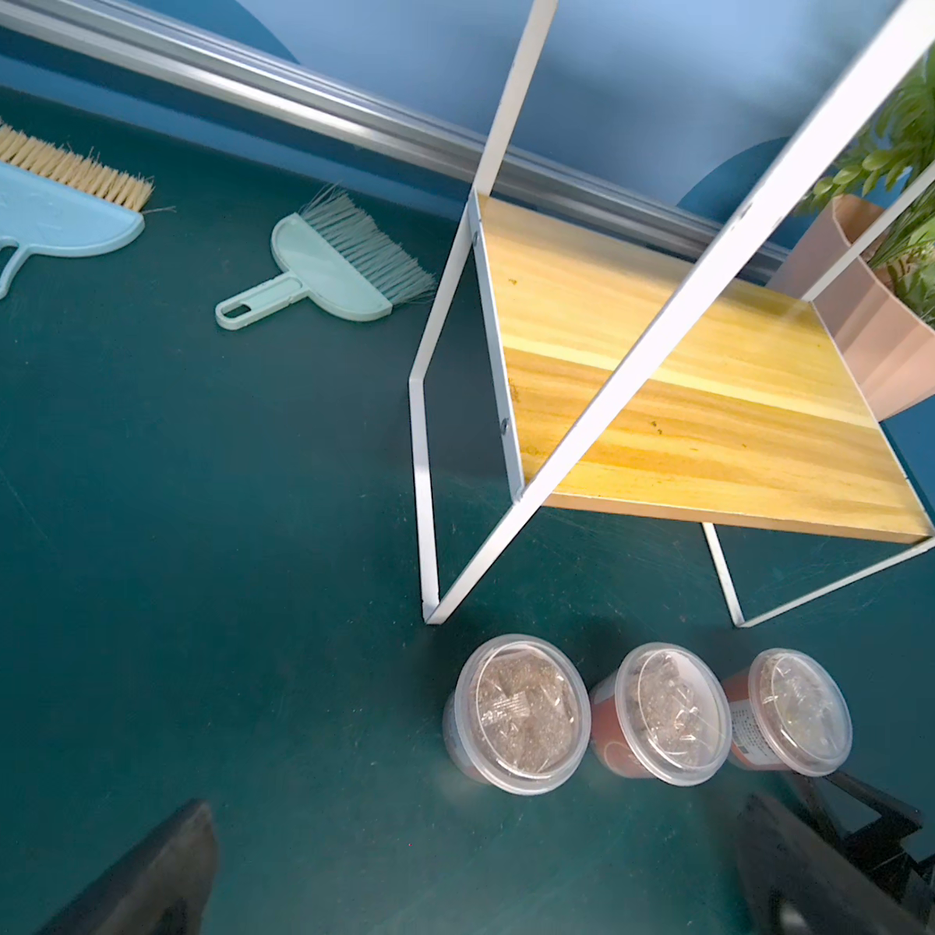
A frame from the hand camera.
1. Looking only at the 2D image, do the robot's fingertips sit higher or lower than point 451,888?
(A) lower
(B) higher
(B)
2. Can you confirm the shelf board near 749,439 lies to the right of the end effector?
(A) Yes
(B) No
(A)
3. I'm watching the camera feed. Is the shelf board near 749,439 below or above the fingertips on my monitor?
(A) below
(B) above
(B)
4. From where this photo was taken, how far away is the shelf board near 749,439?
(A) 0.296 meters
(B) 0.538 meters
(A)
